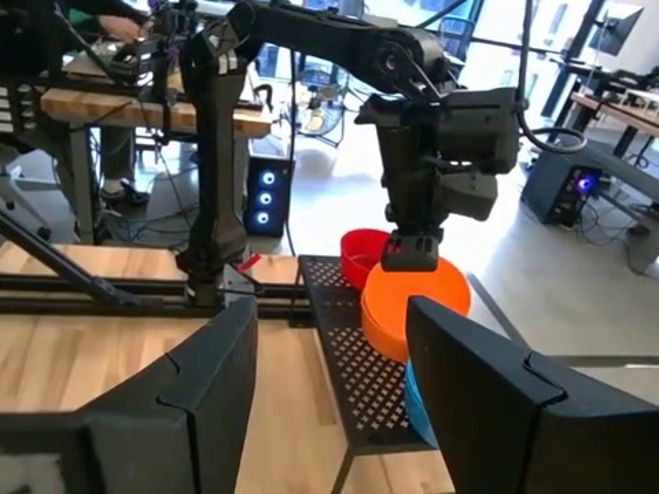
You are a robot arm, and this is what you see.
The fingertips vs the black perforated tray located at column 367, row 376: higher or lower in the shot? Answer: higher
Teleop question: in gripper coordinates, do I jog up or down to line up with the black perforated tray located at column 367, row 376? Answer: down
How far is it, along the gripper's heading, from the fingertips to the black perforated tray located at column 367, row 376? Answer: about 318 millimeters
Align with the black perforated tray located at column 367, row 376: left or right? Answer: right
